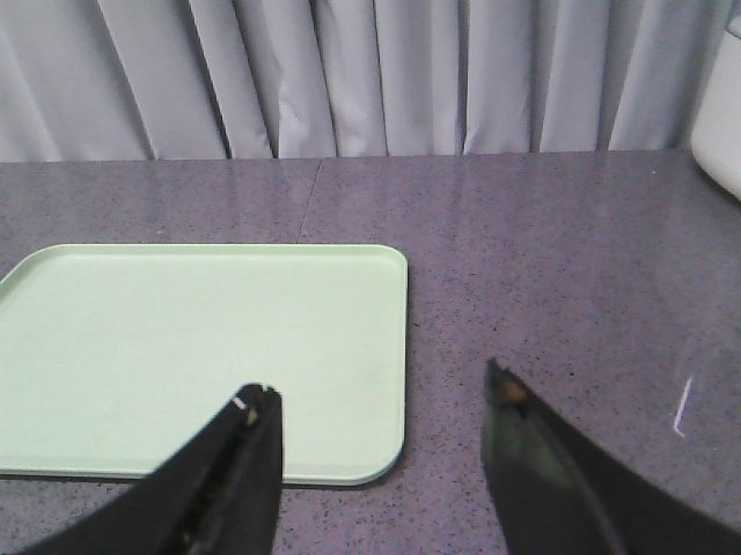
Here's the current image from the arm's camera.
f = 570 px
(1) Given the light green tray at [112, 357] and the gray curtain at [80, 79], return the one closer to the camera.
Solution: the light green tray
